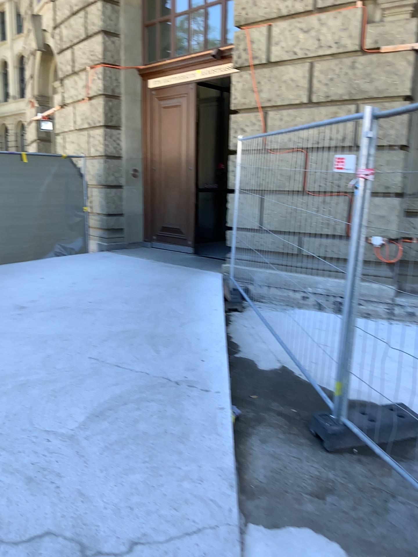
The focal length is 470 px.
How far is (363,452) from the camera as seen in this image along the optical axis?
9.20 ft

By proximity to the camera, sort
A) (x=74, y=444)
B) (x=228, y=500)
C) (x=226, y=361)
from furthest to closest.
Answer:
(x=226, y=361)
(x=74, y=444)
(x=228, y=500)

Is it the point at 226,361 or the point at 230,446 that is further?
the point at 226,361

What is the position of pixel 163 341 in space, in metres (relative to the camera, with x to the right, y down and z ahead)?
(-0.41, 0.58, 4.15)

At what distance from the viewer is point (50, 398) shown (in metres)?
3.10

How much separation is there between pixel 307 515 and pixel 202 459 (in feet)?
1.99

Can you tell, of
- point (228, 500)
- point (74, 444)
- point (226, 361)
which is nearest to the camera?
point (228, 500)

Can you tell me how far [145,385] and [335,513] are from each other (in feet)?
5.11

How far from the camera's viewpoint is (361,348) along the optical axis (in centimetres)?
434

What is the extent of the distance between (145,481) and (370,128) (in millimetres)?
2217

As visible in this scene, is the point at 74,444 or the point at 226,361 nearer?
the point at 74,444

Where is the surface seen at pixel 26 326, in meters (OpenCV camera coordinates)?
(-1.74, 0.47, 4.42)

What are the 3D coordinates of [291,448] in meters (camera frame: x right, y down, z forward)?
(0.50, 1.04, 2.83)

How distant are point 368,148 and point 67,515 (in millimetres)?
2399

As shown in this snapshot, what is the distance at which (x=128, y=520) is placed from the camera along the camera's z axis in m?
2.09

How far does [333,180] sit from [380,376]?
1.74m

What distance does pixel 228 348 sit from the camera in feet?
14.9

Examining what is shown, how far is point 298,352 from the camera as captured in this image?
14.4 ft

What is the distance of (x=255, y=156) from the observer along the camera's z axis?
186 inches

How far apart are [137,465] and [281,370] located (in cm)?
186

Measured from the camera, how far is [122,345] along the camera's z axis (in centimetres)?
402

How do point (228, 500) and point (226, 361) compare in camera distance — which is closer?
point (228, 500)

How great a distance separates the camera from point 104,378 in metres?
3.41
